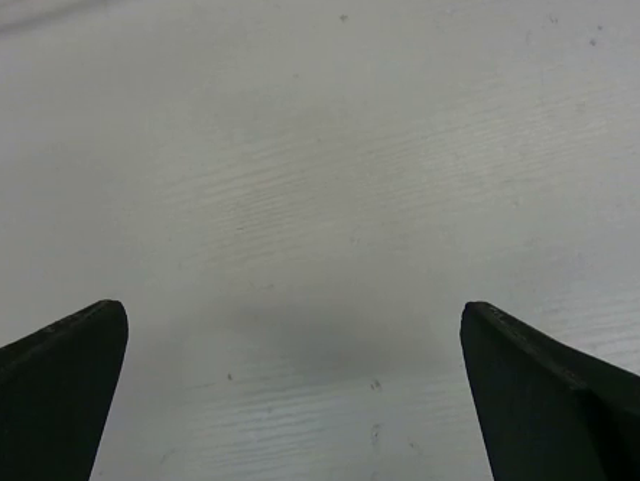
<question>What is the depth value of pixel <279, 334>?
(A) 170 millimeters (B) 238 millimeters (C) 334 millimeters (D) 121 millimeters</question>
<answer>(B)</answer>
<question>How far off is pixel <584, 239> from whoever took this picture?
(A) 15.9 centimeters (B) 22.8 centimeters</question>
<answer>(B)</answer>
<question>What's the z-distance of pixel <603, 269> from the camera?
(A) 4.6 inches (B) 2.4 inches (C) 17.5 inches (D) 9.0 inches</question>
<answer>(D)</answer>
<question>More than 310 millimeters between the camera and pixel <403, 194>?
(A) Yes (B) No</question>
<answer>(B)</answer>
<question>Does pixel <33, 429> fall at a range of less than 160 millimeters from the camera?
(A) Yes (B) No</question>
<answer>(A)</answer>
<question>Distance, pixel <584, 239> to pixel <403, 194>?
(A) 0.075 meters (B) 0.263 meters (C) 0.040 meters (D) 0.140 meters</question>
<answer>(A)</answer>
